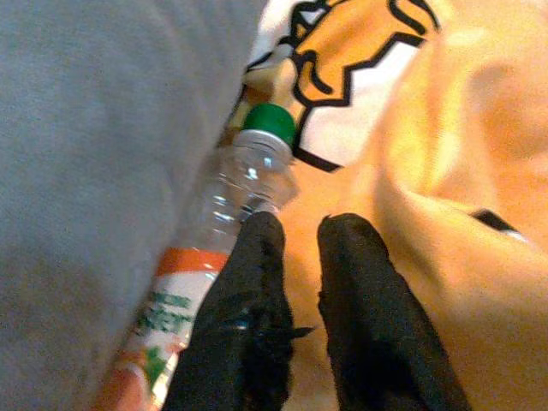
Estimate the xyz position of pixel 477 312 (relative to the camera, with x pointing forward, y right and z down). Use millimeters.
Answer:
(74, 44, 23)

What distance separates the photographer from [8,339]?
7.2 cm

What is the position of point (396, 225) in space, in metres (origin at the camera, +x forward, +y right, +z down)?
(0.093, 0.033, 0.006)

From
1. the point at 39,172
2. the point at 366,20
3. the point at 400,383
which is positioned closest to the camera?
the point at 400,383

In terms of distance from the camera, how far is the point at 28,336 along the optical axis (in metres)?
0.076

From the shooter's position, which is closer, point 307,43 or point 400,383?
point 400,383

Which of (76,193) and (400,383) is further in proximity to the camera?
(76,193)

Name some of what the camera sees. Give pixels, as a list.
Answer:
- clear plastic bottle [248,171]

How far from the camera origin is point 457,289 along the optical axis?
3.02 inches

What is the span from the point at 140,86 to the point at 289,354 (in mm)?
84

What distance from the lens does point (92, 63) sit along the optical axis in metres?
0.088

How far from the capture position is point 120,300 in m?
0.104

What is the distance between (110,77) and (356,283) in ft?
0.269

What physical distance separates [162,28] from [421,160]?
9.0 centimetres

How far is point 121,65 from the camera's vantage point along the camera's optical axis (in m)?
0.095

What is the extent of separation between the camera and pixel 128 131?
98 millimetres

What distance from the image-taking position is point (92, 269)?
9.0 cm
